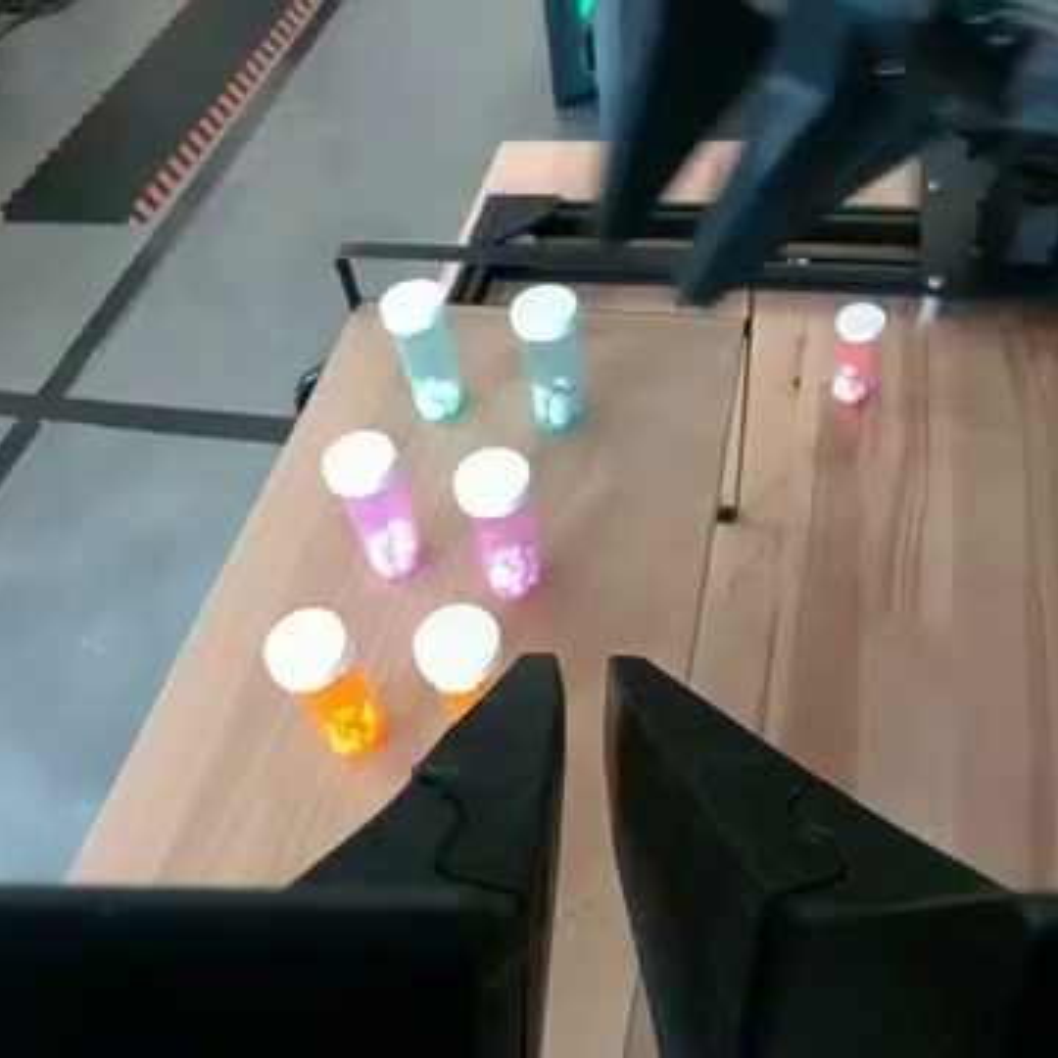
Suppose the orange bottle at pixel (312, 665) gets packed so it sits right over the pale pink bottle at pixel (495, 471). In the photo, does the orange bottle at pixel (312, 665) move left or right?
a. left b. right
b.
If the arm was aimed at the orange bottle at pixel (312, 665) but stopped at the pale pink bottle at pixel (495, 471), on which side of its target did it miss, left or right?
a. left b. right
b.
